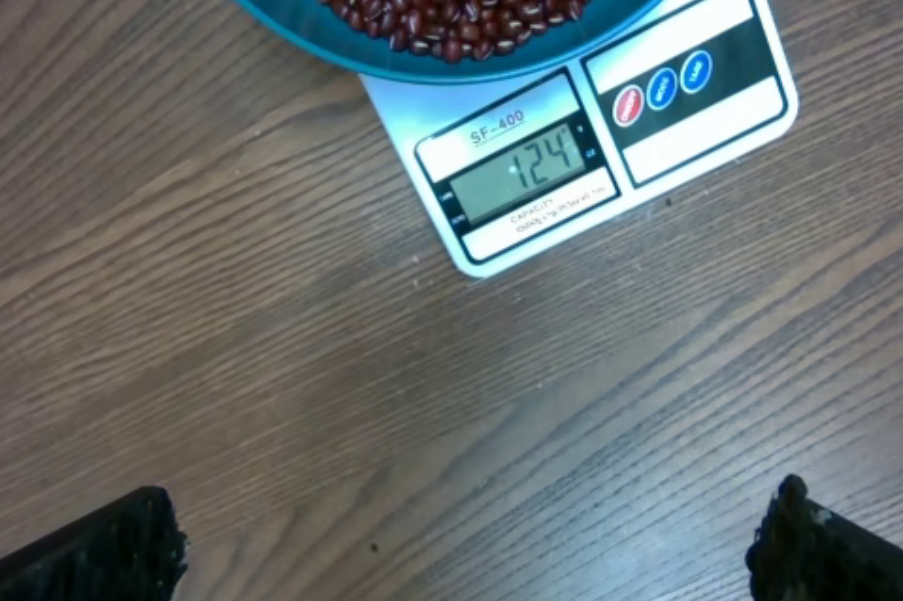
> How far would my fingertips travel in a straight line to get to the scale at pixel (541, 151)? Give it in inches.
I estimate 7.1 in.
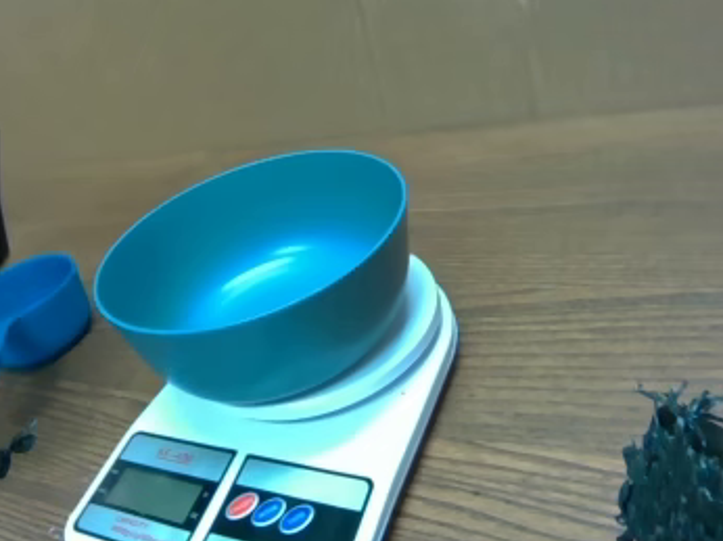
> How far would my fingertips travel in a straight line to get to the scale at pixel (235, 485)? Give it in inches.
I estimate 9.5 in.
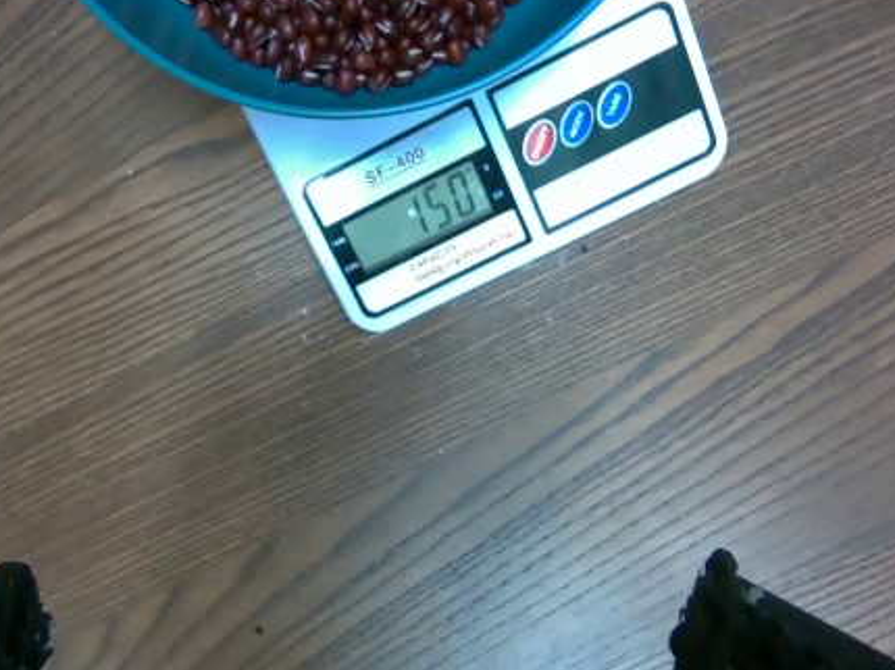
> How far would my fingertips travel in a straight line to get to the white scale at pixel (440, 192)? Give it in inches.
I estimate 7.1 in.
